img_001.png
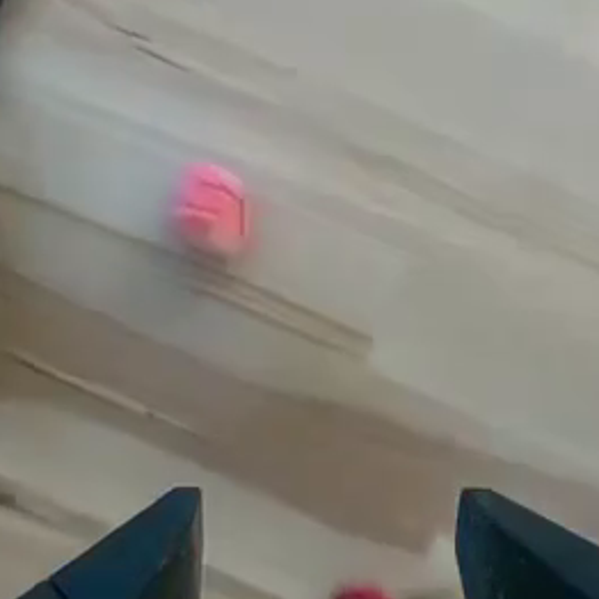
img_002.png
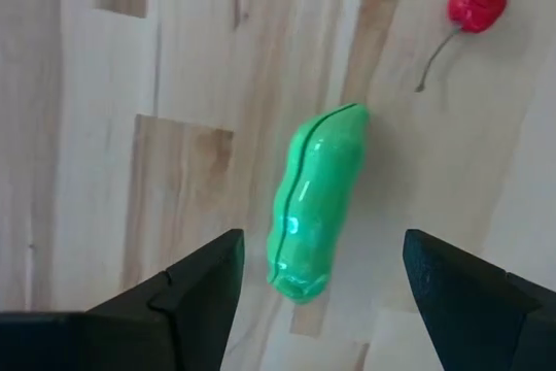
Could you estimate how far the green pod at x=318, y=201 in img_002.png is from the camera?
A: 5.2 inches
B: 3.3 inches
A: 5.2 inches
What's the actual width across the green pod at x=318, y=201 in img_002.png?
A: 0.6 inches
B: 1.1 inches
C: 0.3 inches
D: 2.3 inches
B: 1.1 inches
